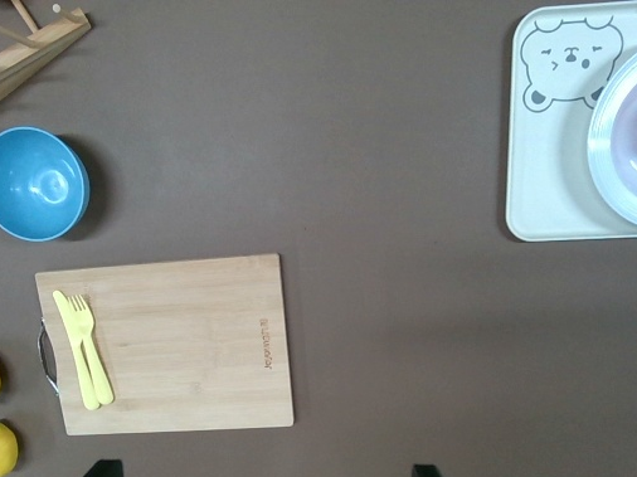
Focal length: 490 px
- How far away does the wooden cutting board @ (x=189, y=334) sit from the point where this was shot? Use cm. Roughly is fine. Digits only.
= 66
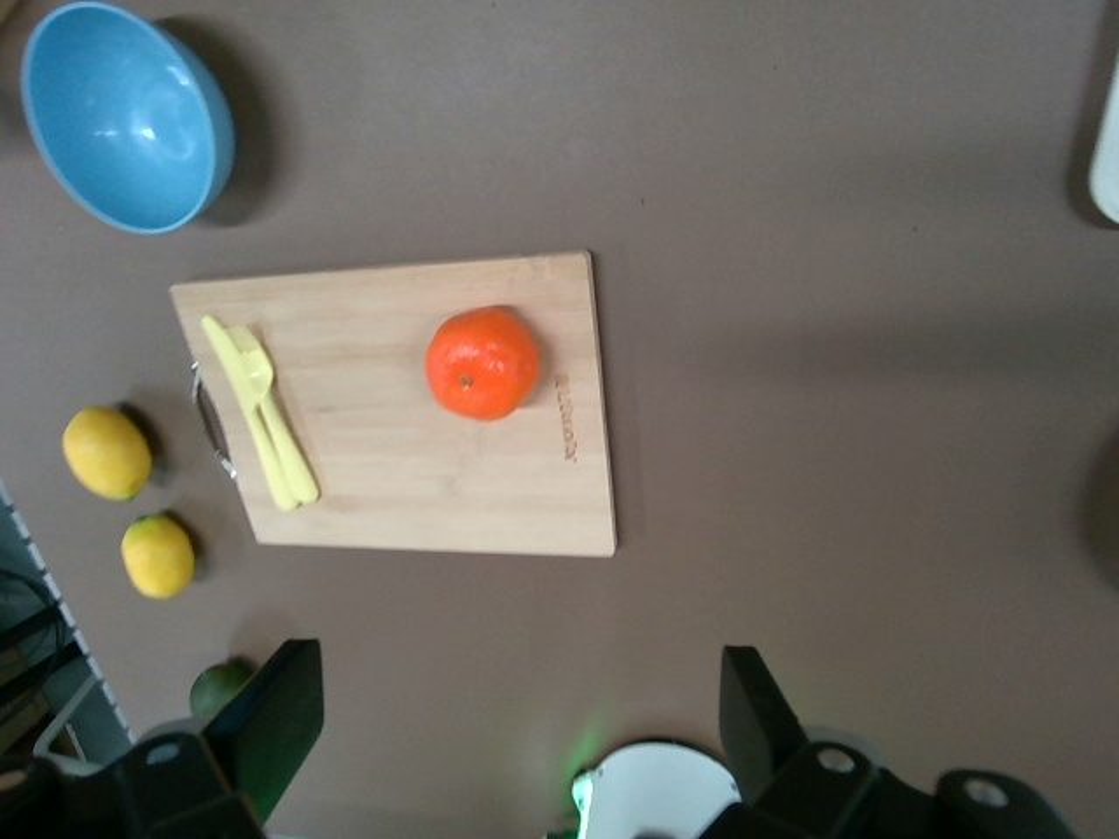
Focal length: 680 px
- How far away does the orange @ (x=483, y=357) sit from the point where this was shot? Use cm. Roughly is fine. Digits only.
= 43
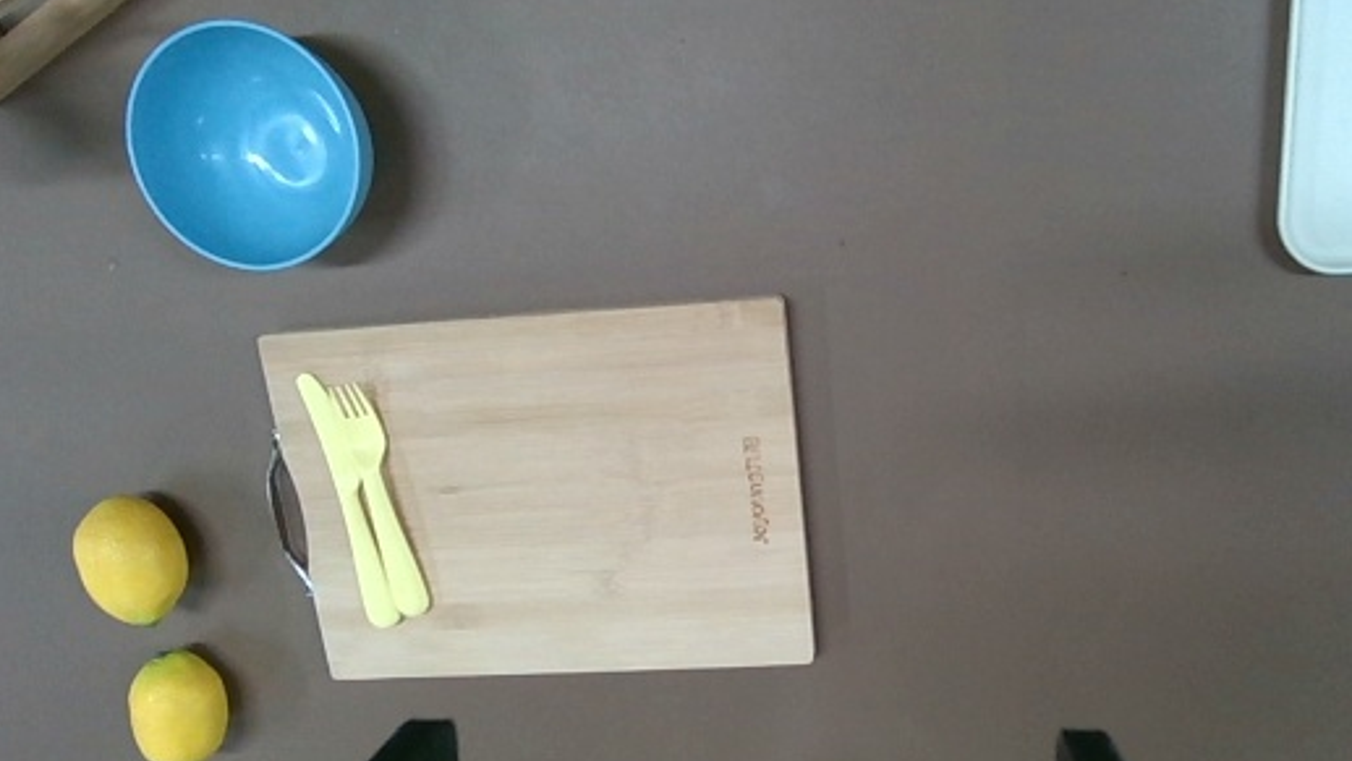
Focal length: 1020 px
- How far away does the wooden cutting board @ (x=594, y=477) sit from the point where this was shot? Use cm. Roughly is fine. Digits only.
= 64
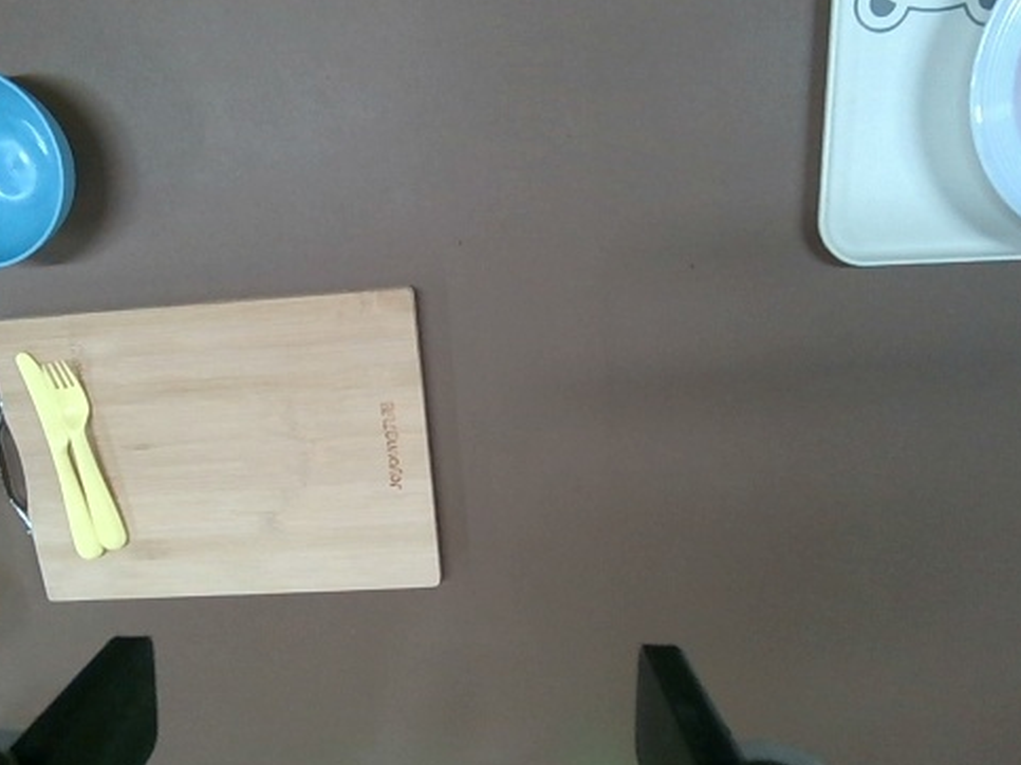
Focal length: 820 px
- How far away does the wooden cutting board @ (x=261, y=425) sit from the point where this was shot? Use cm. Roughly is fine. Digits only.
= 63
